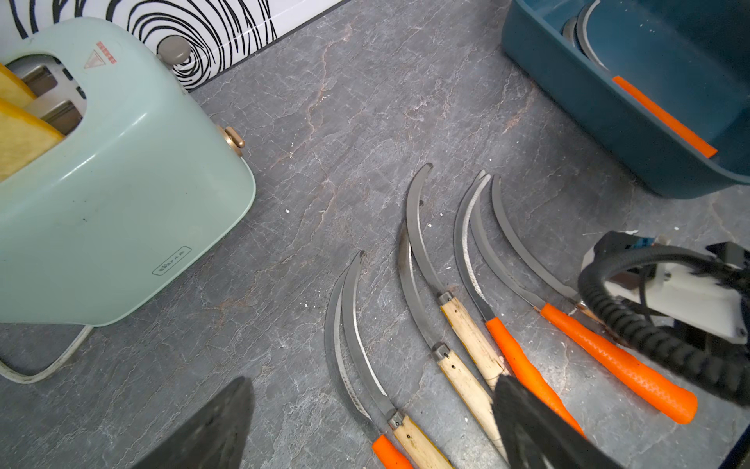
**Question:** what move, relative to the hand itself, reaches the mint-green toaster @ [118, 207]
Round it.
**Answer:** Shift 19 centimetres to the left, 2 centimetres up and 12 centimetres forward.

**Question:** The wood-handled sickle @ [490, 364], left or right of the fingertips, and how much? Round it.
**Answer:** 11 centimetres to the right, more or less.

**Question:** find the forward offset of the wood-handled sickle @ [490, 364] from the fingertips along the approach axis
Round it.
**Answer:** Approximately 11 centimetres.

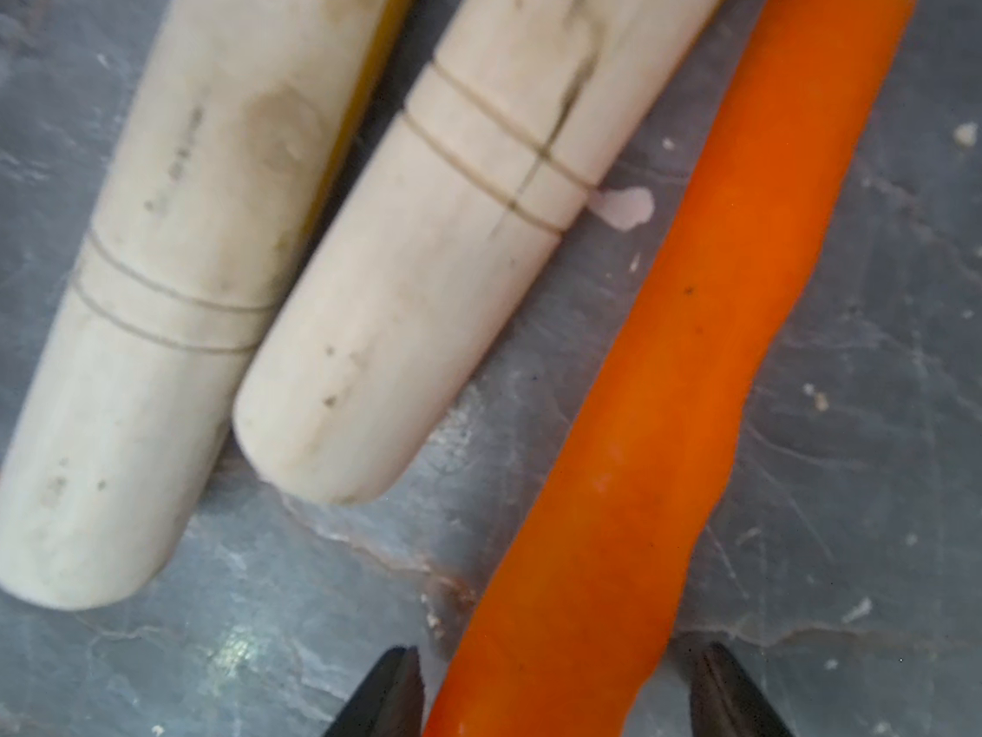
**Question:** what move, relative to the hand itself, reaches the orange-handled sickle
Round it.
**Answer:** Shift 3 centimetres to the right, 7 centimetres up and 1 centimetre forward.

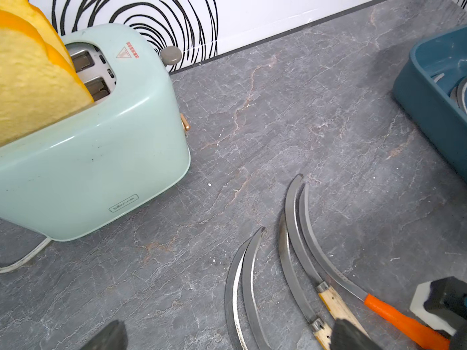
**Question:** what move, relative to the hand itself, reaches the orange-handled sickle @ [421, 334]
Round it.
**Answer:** Shift 23 centimetres to the right, 17 centimetres down and 11 centimetres forward.

